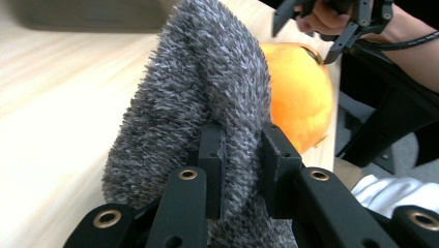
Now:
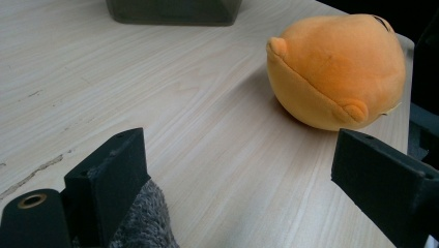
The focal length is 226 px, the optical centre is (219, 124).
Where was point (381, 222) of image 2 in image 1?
on the gripper
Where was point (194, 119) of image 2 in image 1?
hidden
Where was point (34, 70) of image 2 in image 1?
out of view
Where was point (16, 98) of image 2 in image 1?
out of view
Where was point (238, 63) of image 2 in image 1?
hidden
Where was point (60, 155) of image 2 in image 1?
out of view
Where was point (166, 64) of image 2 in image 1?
[93, 87]
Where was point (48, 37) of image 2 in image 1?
out of view
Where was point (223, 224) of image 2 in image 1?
out of view
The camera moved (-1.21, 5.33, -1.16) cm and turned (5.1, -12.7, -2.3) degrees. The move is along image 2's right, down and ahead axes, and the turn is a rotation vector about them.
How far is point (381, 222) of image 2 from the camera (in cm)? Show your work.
Same point in image 1: it moves with the camera, so can't triangulate
Depth by eye ≈ 7.4 cm
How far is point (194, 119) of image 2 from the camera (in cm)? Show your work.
Same point in image 1: hidden, so can't triangulate
Depth by eye ≈ 23.1 cm
